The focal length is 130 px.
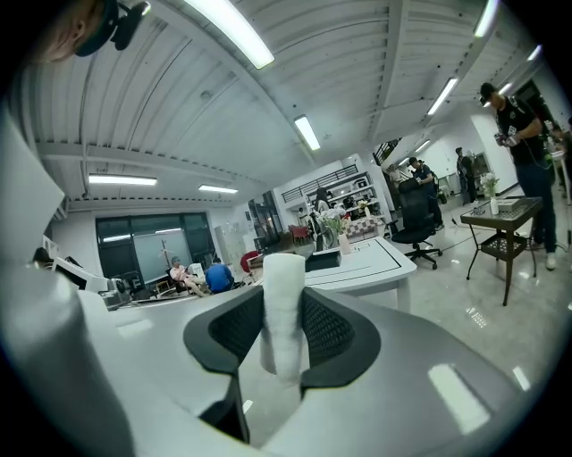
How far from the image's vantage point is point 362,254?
67.5cm

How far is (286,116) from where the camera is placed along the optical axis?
202.5 centimetres

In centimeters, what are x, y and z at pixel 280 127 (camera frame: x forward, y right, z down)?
(227.9, -7.8, -184.8)

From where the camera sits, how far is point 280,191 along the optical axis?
701.1cm

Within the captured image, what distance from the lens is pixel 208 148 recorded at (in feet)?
7.19

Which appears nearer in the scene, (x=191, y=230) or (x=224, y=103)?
(x=224, y=103)

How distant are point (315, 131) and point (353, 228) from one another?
2254 millimetres

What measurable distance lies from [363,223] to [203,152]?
324.1cm

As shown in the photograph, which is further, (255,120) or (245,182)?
(245,182)

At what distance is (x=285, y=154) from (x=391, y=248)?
347.0 cm

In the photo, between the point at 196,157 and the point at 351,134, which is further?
the point at 351,134

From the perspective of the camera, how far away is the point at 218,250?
468.4 cm

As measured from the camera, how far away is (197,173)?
8.269ft

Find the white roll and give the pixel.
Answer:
[284, 290]

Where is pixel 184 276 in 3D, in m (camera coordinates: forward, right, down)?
(2.709, -2.406, 1.285)

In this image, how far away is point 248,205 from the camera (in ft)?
19.91

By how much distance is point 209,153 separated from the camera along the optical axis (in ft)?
7.63

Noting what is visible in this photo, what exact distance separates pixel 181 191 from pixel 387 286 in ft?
14.77
